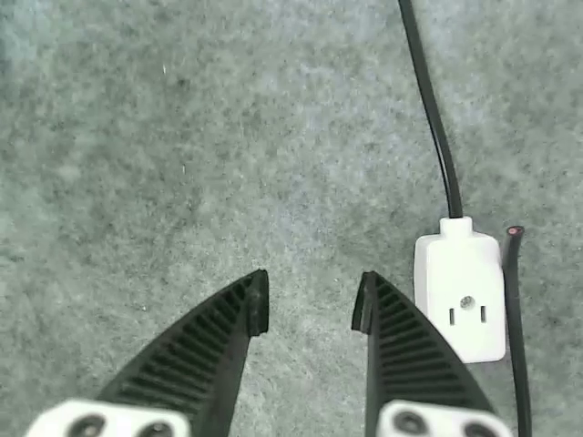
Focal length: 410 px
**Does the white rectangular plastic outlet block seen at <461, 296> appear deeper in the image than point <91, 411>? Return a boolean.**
True

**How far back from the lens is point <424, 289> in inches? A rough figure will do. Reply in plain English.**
Point <424, 289> has a depth from the camera of 6 inches.

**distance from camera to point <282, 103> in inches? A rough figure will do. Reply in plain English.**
The scene depth at point <282, 103> is 7 inches.

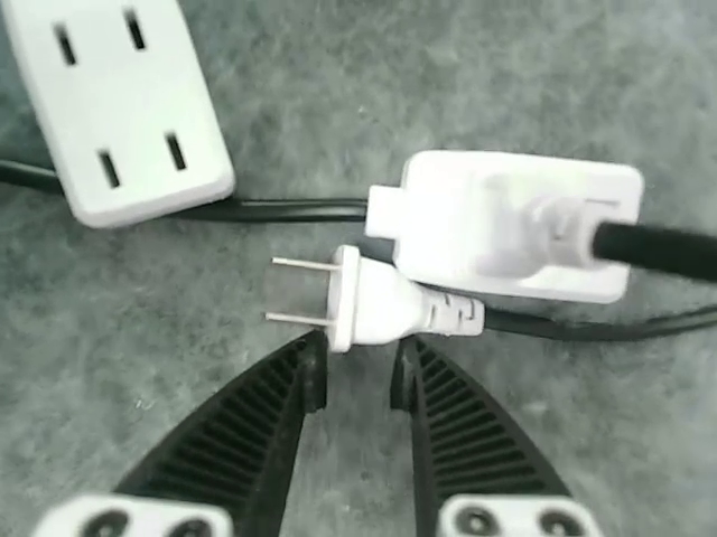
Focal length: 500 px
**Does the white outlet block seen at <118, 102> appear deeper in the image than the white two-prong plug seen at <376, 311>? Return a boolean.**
False

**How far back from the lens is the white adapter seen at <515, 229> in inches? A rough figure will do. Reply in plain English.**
The white adapter seen at <515, 229> has a depth from the camera of 4 inches.

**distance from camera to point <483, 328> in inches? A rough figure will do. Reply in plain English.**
The scene depth at point <483, 328> is 5 inches.

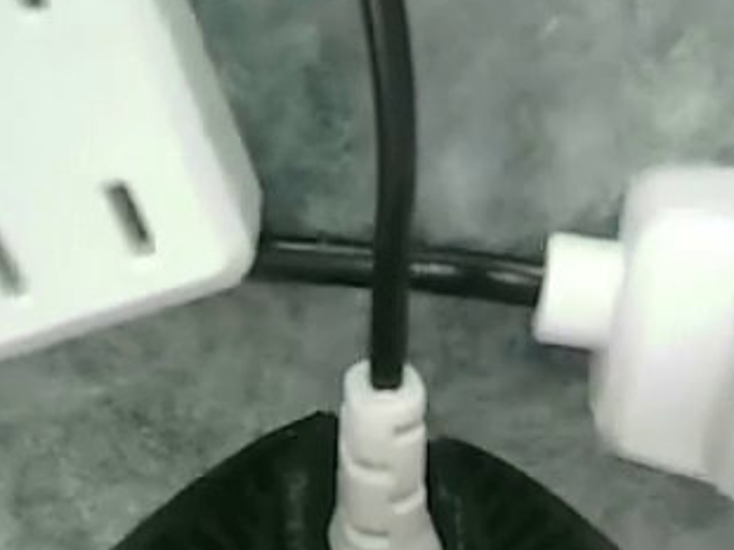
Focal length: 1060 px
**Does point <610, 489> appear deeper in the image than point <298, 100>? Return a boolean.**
True

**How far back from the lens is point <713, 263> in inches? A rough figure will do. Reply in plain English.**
Point <713, 263> has a depth from the camera of 4 inches.

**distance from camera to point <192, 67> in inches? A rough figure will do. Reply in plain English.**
The scene depth at point <192, 67> is 4 inches.

